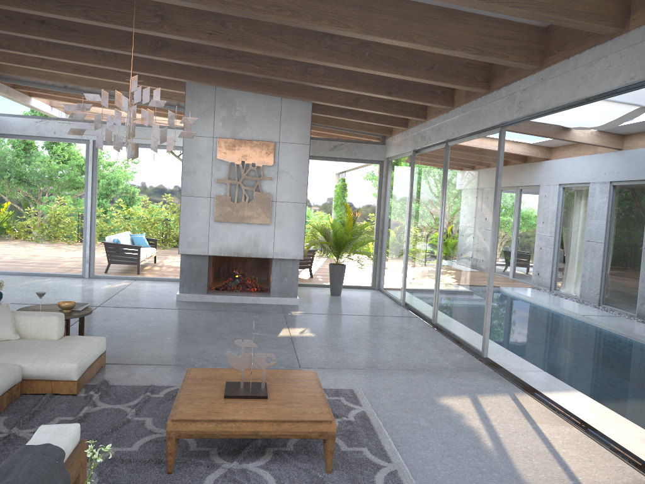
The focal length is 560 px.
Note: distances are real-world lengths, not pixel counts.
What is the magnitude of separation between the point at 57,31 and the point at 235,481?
19.9ft

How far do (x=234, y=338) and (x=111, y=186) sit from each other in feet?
18.2

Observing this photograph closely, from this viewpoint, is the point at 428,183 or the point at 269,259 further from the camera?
the point at 269,259

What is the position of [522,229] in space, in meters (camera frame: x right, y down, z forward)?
(5.21, -0.34, 14.55)

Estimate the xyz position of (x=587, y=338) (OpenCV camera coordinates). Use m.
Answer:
(3.98, 1.45, 8.39)

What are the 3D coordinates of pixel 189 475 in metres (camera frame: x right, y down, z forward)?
(-0.81, 1.43, 3.42)

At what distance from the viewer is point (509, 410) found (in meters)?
4.92

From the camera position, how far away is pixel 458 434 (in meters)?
4.32

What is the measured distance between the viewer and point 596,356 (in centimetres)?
733

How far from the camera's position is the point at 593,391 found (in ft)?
19.1

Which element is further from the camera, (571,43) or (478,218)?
(478,218)

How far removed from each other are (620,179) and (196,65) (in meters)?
8.17

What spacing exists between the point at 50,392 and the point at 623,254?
1001 centimetres

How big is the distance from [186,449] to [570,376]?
4523 millimetres

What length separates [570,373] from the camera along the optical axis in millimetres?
6451

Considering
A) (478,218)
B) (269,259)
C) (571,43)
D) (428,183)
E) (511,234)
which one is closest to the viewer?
(571,43)

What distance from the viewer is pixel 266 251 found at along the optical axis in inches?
364

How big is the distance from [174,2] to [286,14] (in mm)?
999

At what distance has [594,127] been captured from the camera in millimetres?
9634

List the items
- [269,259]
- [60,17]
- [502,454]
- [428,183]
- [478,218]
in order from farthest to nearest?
[269,259] > [428,183] > [478,218] > [60,17] > [502,454]

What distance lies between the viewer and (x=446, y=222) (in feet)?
26.7

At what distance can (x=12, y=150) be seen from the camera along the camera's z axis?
34.9ft
